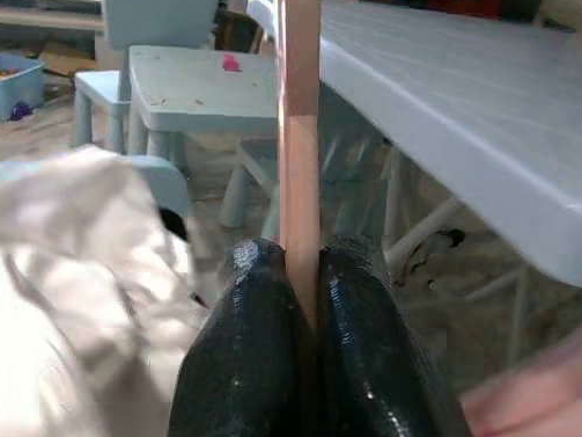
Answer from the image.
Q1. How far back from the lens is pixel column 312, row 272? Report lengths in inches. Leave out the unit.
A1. 3.4

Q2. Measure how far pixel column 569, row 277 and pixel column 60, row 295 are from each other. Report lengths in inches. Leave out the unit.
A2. 11.2

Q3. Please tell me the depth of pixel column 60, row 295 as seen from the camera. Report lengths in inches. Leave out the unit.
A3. 9.6

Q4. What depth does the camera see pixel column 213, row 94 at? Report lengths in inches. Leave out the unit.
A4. 43.8

